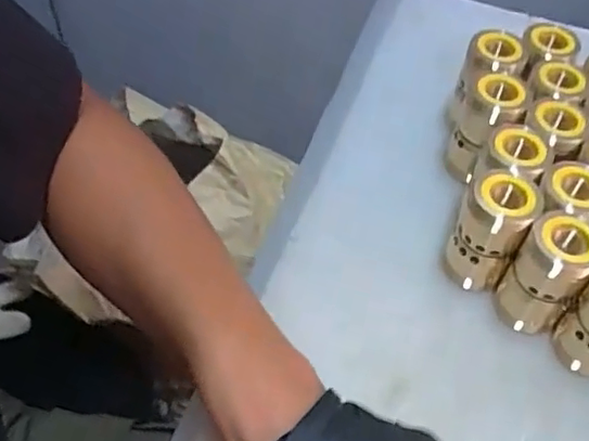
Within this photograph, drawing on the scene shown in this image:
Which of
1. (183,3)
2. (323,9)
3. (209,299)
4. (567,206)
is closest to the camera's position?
(209,299)

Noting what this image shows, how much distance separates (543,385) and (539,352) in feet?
0.07

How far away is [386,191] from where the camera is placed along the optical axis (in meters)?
0.48

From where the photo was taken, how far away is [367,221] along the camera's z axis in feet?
1.56

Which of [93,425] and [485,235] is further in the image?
[93,425]

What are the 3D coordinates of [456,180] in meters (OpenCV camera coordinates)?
(0.119, -0.029, 0.462)

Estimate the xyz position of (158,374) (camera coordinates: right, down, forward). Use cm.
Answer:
(-15.0, 17.0, 69.9)

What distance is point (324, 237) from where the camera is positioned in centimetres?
47.4

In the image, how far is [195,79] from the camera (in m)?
0.80

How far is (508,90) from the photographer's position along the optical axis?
0.42 meters

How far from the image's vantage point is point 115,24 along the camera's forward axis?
75.5 centimetres

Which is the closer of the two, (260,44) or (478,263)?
(478,263)

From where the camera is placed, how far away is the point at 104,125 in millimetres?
367

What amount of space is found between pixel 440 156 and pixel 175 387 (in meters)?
0.41

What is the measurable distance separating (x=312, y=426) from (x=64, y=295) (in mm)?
410

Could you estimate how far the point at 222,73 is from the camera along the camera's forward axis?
773 mm

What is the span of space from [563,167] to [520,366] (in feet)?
0.41

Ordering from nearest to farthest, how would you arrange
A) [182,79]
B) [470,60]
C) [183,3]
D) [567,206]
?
[567,206] → [470,60] → [183,3] → [182,79]

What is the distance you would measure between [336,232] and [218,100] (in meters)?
0.40

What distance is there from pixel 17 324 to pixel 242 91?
14.55 inches

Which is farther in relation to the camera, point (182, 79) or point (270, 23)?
point (182, 79)

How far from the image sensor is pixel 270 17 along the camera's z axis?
658mm

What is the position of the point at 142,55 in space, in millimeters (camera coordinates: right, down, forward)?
(-185, -201, 790)
